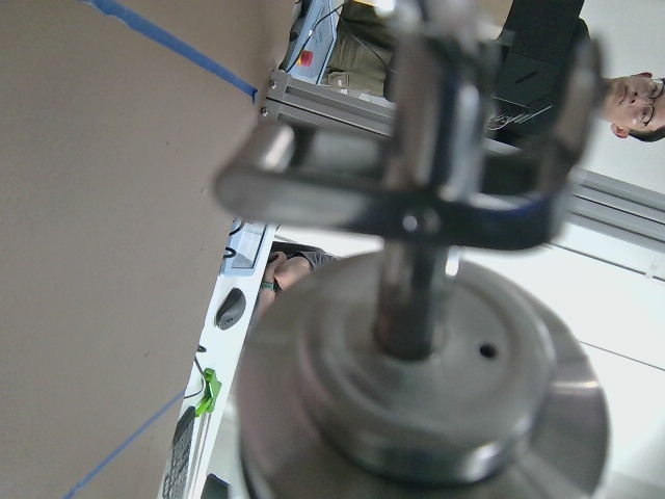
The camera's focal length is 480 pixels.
Point [441, 470] to point [463, 119], how far? I need it in mm.
Answer:
76mm.
I want to know how far point [22, 336] is from the camera. I need it in mm.
Answer:
303mm.
Tell me how far into the scene point [463, 119] sits, measured from the camera. I need it in mm.
Answer:
95mm.
